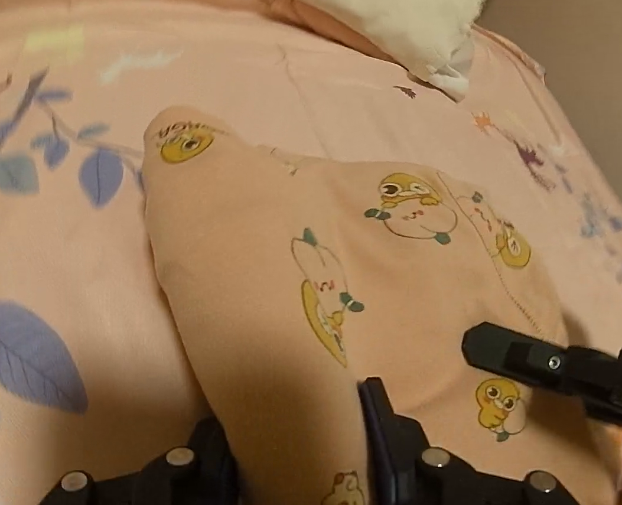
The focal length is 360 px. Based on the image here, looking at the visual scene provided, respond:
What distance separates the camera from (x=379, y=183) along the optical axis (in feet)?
0.701

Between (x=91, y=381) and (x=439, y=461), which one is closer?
(x=439, y=461)

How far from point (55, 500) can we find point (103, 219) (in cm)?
12.5

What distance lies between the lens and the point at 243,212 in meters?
0.128

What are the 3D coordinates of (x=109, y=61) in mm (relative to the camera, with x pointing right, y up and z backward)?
(-163, 164, -236)

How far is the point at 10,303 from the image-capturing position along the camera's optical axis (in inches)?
4.28

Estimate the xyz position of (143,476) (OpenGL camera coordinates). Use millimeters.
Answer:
(-38, -49, -64)

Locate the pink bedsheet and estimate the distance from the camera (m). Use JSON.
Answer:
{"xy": [205, 30], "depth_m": 0.316}

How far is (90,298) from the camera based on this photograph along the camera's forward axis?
12.3cm

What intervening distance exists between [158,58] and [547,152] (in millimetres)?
556

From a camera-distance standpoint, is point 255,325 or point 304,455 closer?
point 304,455

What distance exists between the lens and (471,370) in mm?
155

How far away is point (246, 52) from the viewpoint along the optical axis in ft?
1.002

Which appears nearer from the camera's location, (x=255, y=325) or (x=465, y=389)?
(x=255, y=325)

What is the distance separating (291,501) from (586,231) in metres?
0.481

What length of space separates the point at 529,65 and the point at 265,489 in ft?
3.013

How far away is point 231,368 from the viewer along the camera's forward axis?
0.096m

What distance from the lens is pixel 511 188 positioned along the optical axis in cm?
33.3
